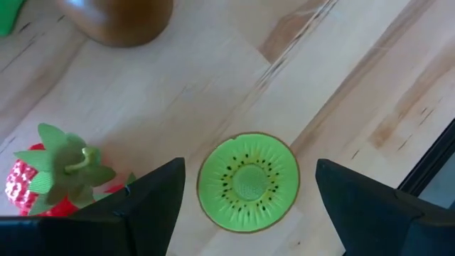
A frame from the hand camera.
- which direction should the robot hand go, and how much, to face the whole kiwi at (124,23) straight on
A) right: 2.2 inches and up: 2.5 inches
B) left: 2.2 inches and up: 2.5 inches
C) left: 2.2 inches and down: 2.5 inches
D) right: 2.2 inches and down: 2.5 inches
- B
- is the strawberry at (23,198) left of the jaws
A) No
B) Yes
- B
- After going 0.83 inches forward, am I still short of the whole kiwi at (124,23)?
A) No
B) Yes
- A
- What's the z-distance of the strawberry at (23,198) from the camera?
A) 7.2 inches
B) 3.7 inches
C) 13.8 inches
- B
